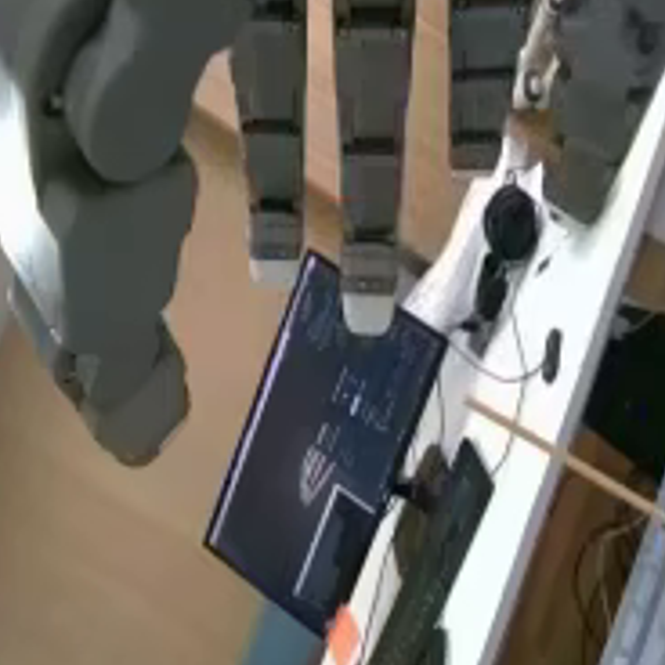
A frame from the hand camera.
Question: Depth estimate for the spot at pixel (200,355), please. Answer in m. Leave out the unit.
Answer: 2.77

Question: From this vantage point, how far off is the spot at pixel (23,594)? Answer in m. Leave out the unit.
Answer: 2.76

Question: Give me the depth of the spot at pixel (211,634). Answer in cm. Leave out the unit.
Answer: 276

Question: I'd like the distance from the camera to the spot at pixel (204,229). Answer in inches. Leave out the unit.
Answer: 109

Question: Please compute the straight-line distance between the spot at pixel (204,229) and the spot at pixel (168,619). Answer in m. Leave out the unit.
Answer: 1.63

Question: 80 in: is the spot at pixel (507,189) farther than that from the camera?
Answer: No.

